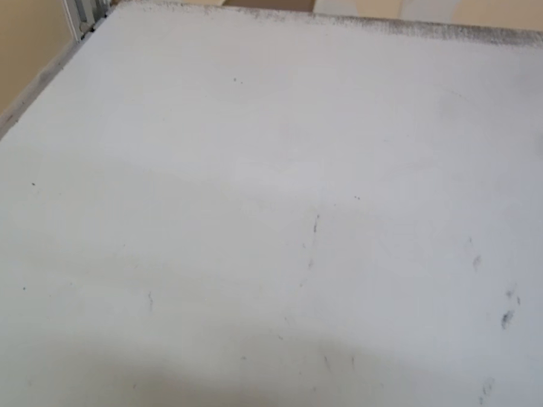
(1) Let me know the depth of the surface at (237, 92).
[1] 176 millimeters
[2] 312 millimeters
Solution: 2
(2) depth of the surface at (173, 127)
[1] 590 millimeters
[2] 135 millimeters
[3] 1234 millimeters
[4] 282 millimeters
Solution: 4
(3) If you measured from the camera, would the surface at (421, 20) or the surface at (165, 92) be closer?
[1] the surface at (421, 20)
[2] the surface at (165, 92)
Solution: 2
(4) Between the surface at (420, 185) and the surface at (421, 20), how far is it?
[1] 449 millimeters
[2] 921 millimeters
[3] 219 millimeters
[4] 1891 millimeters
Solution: 3
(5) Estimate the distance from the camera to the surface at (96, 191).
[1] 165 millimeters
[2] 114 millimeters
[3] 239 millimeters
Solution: 3
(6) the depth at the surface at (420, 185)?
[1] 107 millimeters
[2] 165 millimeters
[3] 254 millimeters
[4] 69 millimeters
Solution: 3
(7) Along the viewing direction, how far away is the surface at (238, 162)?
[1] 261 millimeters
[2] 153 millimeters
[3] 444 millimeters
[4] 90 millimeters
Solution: 1
